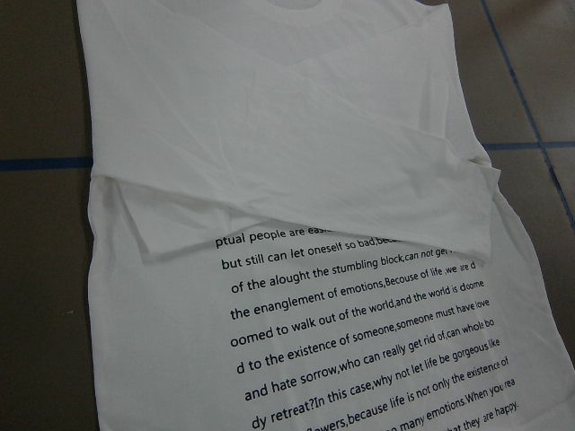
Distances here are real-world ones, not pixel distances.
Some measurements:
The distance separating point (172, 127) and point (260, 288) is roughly one hundred seventy-six millimetres.
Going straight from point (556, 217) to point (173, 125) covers five hundred forty-four millimetres.
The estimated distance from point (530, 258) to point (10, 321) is five hundred seventy-three millimetres.
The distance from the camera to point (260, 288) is three hundred eighty-six millimetres.
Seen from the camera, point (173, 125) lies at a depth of four hundred three millimetres.
